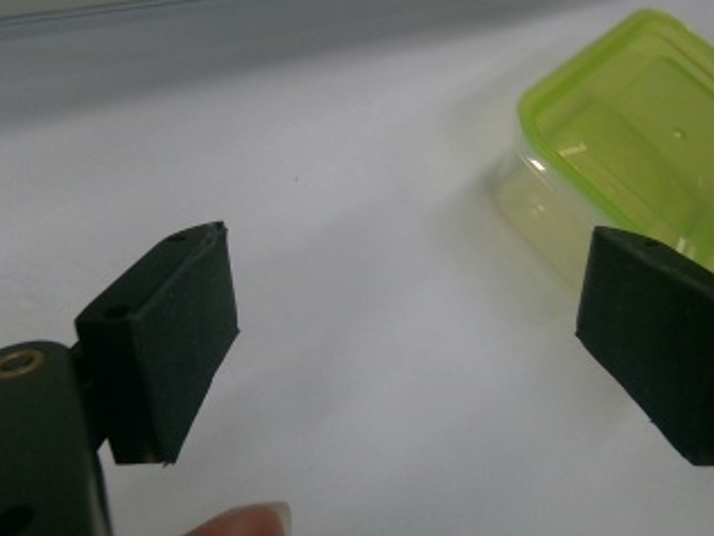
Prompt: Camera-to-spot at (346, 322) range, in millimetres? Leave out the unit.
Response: 178

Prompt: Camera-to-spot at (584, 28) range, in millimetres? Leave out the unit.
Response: 306

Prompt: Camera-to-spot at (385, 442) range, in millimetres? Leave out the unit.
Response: 165

